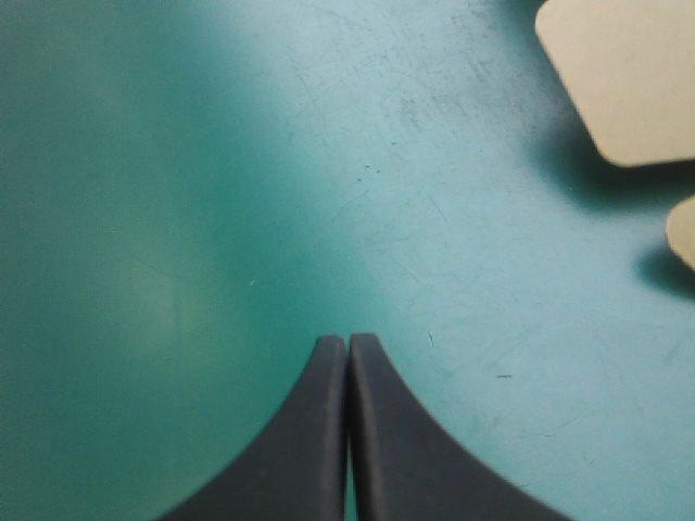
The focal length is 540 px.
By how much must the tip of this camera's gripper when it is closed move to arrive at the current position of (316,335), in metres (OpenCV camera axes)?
(-0.021, 0.042, 0.263)

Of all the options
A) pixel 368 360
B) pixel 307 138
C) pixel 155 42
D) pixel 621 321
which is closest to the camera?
pixel 368 360

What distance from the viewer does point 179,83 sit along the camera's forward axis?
52.3 centimetres

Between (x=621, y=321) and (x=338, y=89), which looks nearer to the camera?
(x=621, y=321)

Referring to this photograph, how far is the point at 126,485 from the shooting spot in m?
0.368

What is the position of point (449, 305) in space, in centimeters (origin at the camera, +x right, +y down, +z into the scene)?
(7.3, 5.0, 37.2)

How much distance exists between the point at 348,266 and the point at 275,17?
0.281 metres

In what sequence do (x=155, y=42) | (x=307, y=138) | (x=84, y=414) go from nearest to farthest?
(x=84, y=414)
(x=307, y=138)
(x=155, y=42)

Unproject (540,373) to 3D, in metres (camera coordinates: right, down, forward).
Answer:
(0.124, 0.088, 0.341)

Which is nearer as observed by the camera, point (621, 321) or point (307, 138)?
point (621, 321)

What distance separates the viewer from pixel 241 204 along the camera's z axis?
0.446 meters

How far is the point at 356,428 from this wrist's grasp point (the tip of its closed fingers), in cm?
2.5

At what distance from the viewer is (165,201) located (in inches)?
18.31

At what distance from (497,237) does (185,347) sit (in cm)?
24.4

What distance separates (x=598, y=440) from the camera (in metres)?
0.318

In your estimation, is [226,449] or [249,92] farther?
[249,92]

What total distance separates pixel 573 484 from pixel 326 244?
0.733ft

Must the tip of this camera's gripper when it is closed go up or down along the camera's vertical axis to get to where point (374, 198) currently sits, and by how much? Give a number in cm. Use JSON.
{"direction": "up", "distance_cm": 6.0}

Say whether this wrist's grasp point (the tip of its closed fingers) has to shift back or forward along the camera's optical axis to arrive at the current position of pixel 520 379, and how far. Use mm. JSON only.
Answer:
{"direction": "forward", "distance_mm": 222}

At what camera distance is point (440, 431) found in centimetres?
7.9

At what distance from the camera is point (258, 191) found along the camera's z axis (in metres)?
0.448

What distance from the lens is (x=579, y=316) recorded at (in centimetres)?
35.0

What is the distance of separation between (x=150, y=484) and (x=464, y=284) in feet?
0.829

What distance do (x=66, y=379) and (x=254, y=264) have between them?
6.52 inches

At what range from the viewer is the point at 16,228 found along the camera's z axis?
0.487m

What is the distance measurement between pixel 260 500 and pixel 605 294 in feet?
1.122

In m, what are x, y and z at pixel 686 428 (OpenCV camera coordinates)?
(0.197, 0.112, 0.311)
